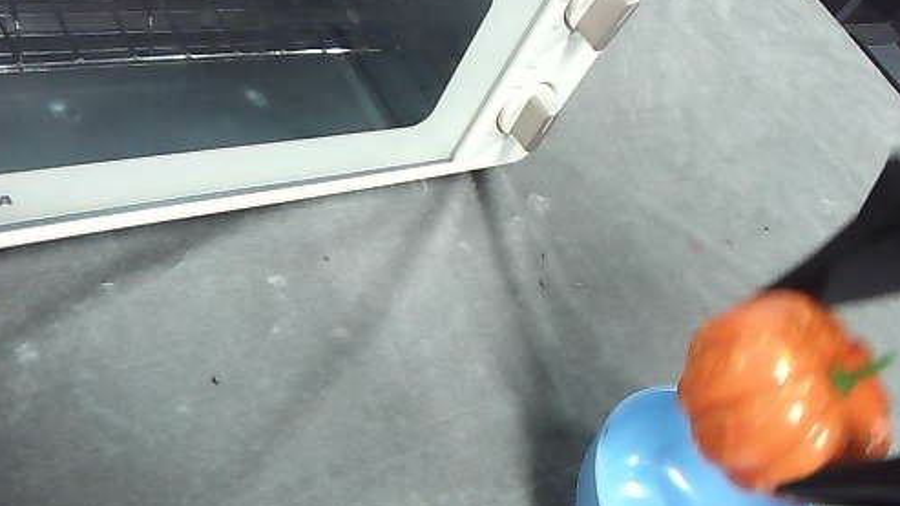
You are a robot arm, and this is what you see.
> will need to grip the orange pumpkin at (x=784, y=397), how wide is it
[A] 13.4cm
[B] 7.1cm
[B]
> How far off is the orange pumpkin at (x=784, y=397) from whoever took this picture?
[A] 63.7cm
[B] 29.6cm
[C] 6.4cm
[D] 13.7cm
[B]
